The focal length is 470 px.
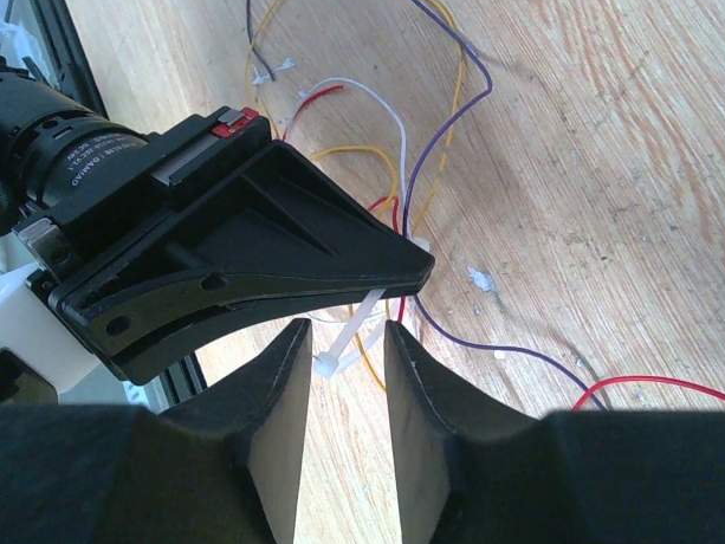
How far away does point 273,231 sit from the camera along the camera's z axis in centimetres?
17.9

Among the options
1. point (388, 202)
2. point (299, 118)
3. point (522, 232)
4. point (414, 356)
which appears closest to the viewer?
point (414, 356)

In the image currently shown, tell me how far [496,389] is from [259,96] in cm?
23.5

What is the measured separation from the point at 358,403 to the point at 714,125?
21.1 cm

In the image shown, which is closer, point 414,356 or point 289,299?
point 414,356

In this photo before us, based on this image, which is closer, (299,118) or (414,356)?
(414,356)

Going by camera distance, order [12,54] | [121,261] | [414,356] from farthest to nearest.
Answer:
[12,54] > [121,261] > [414,356]

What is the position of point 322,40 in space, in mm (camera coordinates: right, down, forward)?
(-24, -135, 271)

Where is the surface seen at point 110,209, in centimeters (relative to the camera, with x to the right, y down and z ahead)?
(-8.3, -2.0, 15.1)

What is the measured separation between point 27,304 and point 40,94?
0.103m

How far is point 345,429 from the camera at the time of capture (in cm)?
28.1

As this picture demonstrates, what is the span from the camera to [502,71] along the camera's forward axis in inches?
8.14

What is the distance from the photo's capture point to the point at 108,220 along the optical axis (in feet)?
0.498

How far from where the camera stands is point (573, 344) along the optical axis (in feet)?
0.642

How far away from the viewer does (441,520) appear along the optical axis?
63 mm

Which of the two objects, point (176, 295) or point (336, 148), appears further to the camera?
point (336, 148)

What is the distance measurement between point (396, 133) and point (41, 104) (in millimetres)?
160

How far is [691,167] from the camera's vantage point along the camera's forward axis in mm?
166

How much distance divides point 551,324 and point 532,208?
2.01 inches

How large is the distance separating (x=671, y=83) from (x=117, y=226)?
0.664 feet

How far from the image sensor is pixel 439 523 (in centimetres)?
6.5

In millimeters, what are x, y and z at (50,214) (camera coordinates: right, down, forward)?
(-96, -18, 142)

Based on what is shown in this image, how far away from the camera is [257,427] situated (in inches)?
2.58
